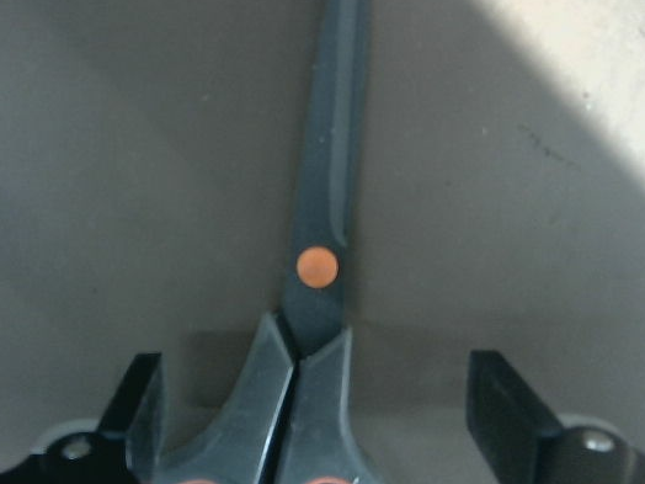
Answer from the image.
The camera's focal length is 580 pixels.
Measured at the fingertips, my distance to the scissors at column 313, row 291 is 2.6 cm.
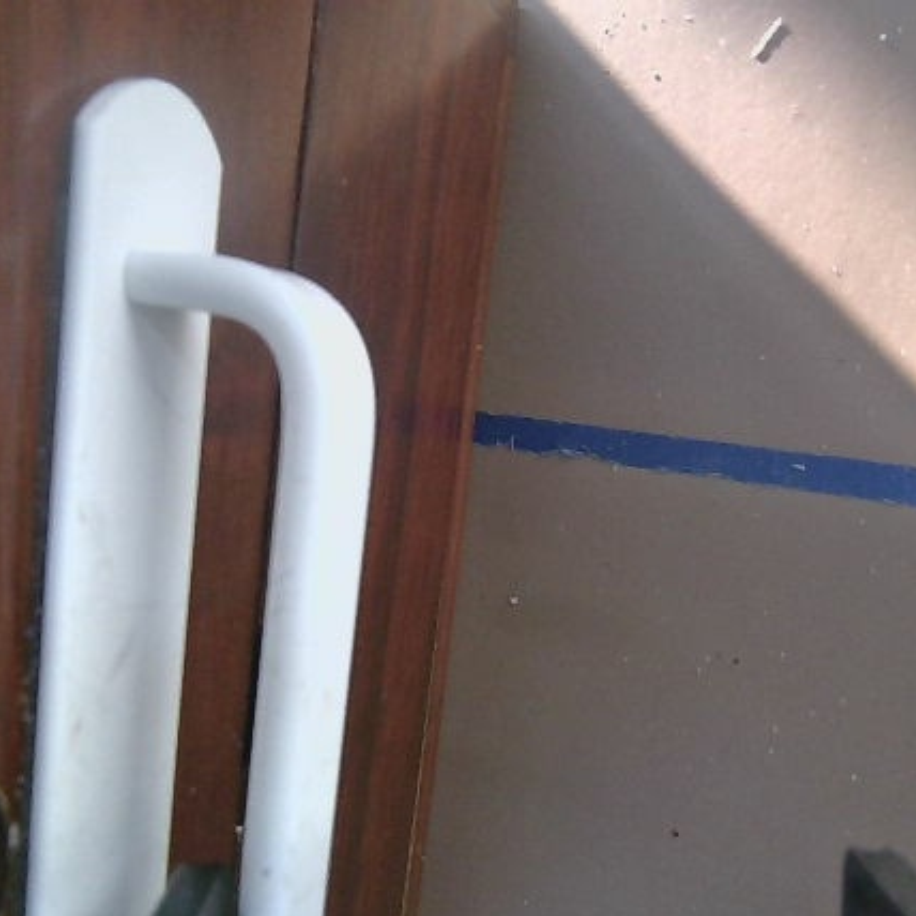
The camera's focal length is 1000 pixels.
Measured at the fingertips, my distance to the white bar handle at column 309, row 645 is 6.5 cm.
